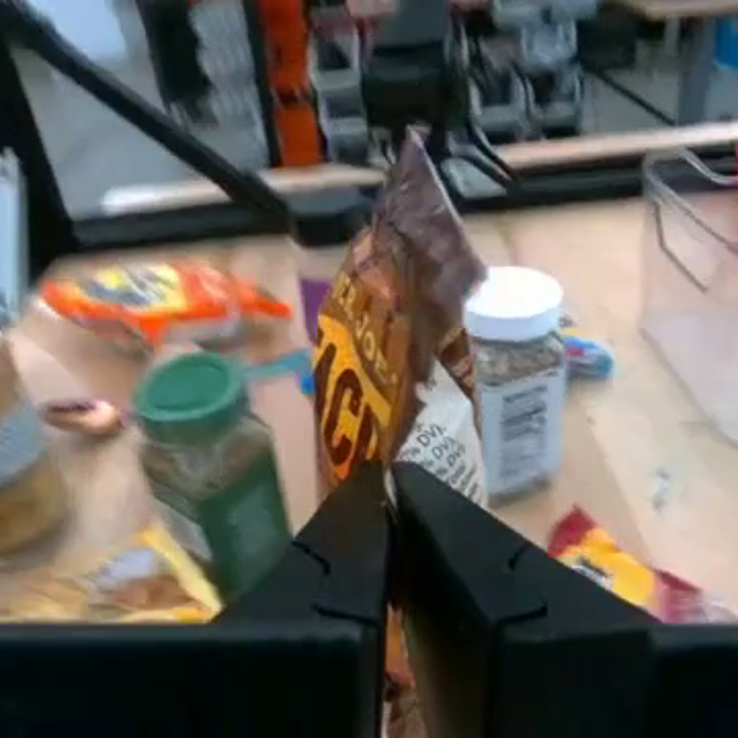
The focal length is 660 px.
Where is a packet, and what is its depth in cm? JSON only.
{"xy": [150, 306], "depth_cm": 42.8}
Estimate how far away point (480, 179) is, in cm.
62.0
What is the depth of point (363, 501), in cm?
8.7
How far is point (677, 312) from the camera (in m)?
0.373
